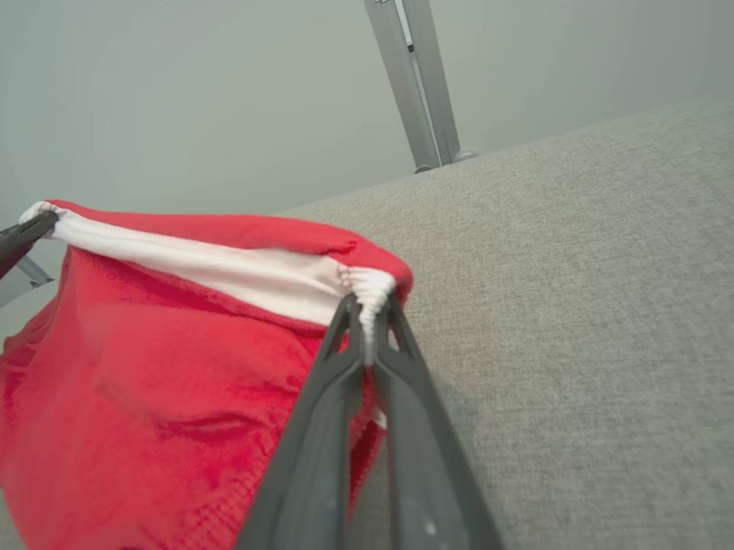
camera depth of the point at (448, 318): 0.173 meters
depth of the point at (305, 182): 0.656 meters
farther from lens, the point at (544, 76) or the point at (526, 417): The point at (544, 76)
the point at (671, 371) distance from lens: 0.124 meters
depth at the point at (511, 347): 0.151 meters
d(the point at (670, 432), the point at (544, 76)): 0.527 meters
